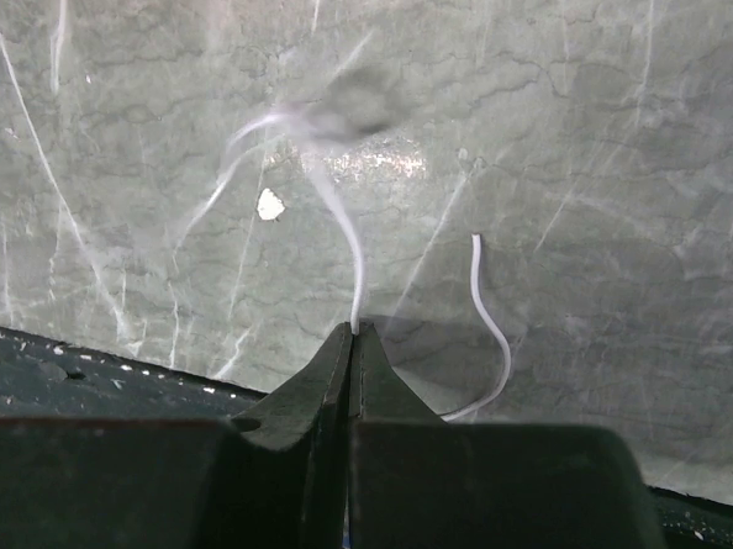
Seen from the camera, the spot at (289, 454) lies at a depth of 4 cm.
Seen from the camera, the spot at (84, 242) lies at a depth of 18 cm.
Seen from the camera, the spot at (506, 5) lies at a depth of 10 cm.
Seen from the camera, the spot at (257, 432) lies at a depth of 7 cm.
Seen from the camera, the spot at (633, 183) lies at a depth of 11 cm.
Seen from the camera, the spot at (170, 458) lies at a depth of 3 cm.
